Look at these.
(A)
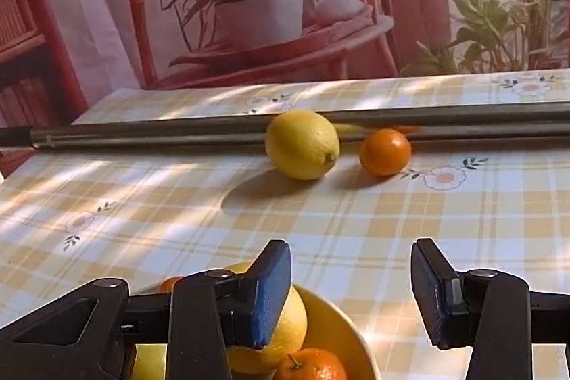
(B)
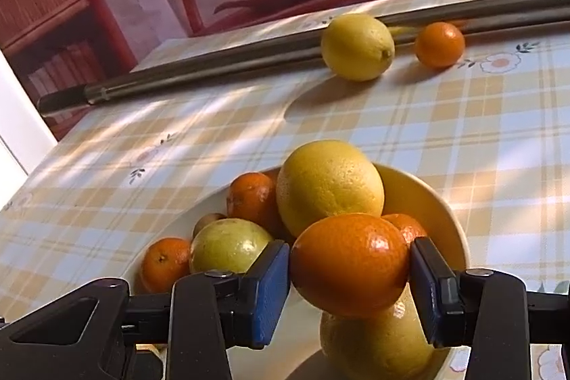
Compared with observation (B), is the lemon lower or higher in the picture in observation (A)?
Lower

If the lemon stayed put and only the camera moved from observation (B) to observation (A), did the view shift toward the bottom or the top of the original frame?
The top

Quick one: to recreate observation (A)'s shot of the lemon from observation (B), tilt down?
No

